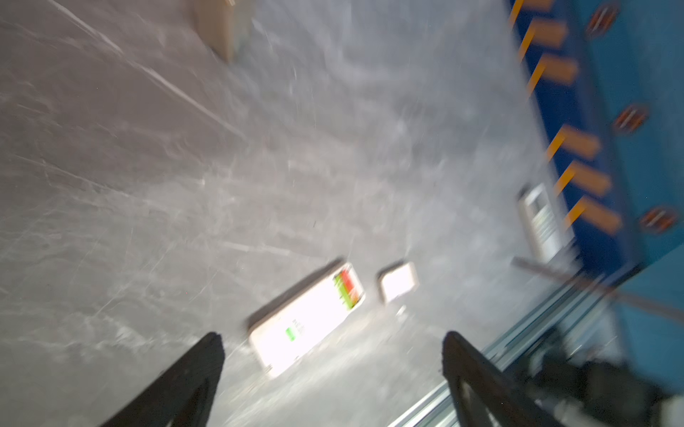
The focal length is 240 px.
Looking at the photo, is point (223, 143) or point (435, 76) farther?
point (435, 76)

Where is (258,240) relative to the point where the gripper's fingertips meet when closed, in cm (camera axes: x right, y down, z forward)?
(-8.6, -1.7, 18.4)

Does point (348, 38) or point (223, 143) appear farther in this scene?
point (348, 38)

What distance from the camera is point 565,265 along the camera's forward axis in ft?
1.728

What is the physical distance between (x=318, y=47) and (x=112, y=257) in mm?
336

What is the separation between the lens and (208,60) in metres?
0.277

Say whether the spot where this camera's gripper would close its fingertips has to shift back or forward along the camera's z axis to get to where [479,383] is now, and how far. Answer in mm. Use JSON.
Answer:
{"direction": "back", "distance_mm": 17}

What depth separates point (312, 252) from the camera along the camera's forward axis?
303mm

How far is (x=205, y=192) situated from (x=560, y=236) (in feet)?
2.302

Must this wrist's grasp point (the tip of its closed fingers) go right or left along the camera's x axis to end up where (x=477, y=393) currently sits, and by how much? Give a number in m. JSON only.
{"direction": "right", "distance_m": 0.048}

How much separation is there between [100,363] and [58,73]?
254 mm

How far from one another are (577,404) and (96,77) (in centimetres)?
72.9

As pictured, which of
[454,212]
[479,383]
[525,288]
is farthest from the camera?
[525,288]

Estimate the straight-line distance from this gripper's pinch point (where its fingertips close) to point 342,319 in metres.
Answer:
0.213

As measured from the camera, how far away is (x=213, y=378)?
89 mm

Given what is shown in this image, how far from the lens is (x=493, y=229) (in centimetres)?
44.3

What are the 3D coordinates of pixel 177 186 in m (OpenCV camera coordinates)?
(-0.164, -0.022, 0.252)

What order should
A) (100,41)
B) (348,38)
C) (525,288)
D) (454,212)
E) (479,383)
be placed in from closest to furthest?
1. (479,383)
2. (100,41)
3. (348,38)
4. (454,212)
5. (525,288)

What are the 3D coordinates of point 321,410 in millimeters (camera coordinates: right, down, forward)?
(-14, 226, 287)

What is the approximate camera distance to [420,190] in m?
0.383

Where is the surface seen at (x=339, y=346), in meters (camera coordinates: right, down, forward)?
(0.008, 0.162, 0.303)

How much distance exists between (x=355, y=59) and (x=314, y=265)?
289 millimetres

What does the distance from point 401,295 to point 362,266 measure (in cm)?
7.7

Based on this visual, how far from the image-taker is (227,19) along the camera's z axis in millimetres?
229

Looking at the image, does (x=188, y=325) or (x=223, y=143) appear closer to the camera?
(x=188, y=325)

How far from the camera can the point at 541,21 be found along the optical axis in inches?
22.11

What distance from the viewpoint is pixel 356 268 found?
0.324m
